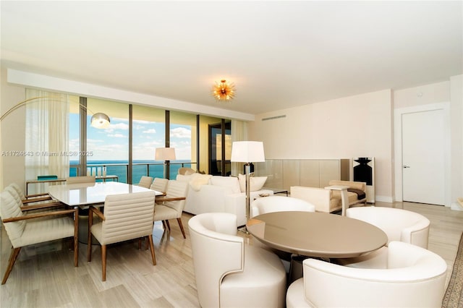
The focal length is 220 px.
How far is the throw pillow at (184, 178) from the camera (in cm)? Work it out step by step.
Opposite edges: (176, 177), (190, 178)
Physical span: about 30.2 cm
Apparent span = sqrt((190 - 176)^2 + (178 - 177)^2) = 14 px
Depth = focal length * physical span / apparent span = 220 * 30.2 / 14 = 474.6 cm
